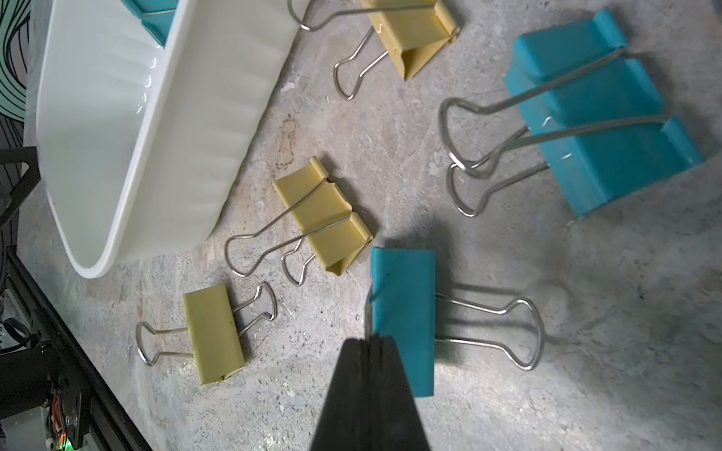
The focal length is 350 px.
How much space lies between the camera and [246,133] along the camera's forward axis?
0.632 feet

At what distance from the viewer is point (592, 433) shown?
0.115 m

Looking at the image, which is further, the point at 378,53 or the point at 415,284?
the point at 378,53

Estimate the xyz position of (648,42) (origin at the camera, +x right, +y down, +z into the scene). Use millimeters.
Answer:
(87, -52, 104)

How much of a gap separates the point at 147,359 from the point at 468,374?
261 mm

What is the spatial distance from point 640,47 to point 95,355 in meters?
0.467

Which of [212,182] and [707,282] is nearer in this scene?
[707,282]

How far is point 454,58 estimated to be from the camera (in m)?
0.136

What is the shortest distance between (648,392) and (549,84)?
0.091 m

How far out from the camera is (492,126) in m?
0.129

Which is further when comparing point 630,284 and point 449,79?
point 449,79

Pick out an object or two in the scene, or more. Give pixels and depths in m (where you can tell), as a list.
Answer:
- teal wire-handled binder clip [402,320]
- grey table [669,362]: 0.104 m

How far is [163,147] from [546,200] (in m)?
0.161

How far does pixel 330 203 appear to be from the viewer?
0.544ft

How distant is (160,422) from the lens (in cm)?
27.9

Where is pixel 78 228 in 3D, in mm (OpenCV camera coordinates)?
(-202, 1, 255)

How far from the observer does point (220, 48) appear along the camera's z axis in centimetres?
15.1

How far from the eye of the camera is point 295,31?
6.94 inches
